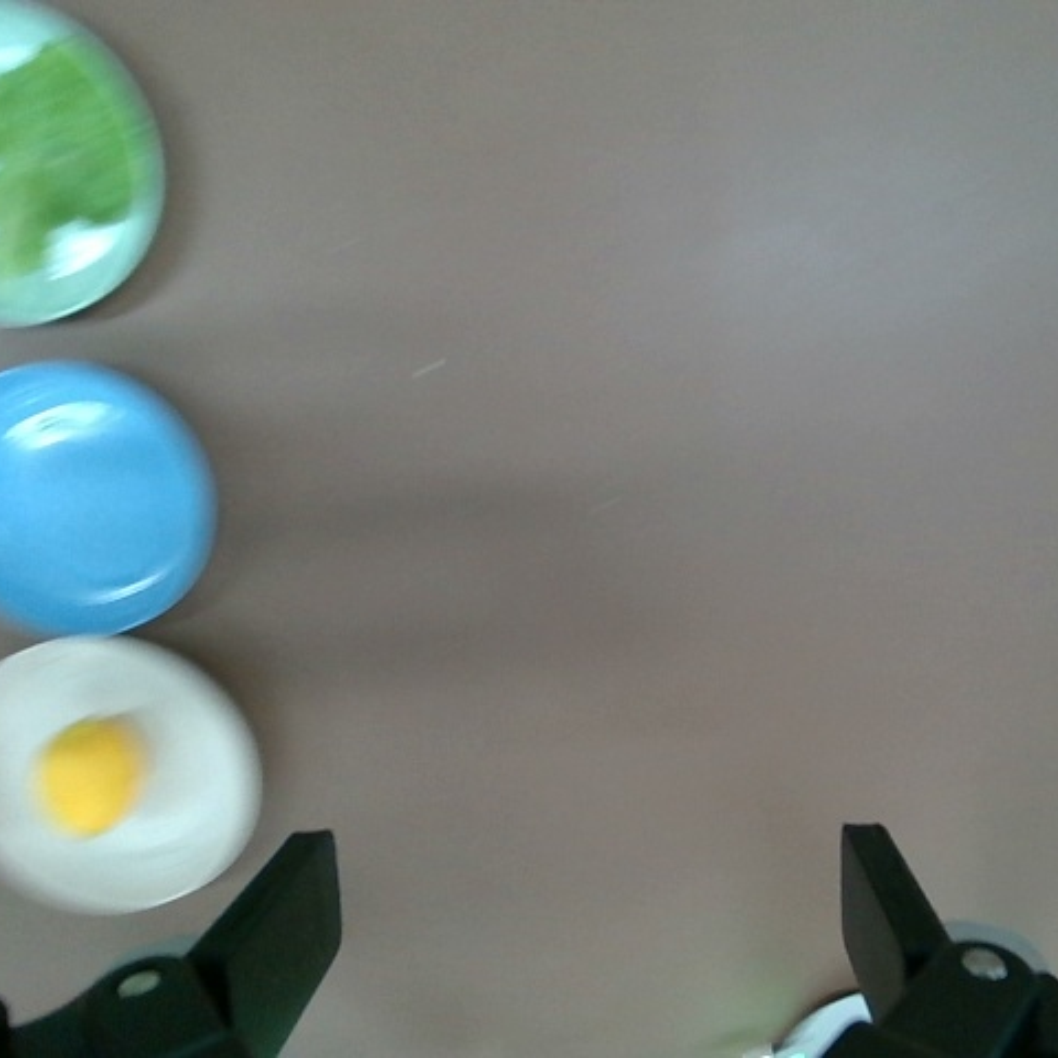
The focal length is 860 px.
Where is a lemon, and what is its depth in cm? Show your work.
Location: (87, 774)
Endpoints: (90, 719), (90, 836)
Size in pixels = 836 − 719 = 117 px
Actual size ≈ 8.6 cm
Depth = focal length × actual size / size in pixels = 860 × 8.6 / 117 = 63.2 cm
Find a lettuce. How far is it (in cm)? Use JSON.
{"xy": [40, 137], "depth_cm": 57.0}
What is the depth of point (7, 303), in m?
0.590
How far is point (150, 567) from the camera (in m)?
0.631
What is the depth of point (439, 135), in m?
0.577
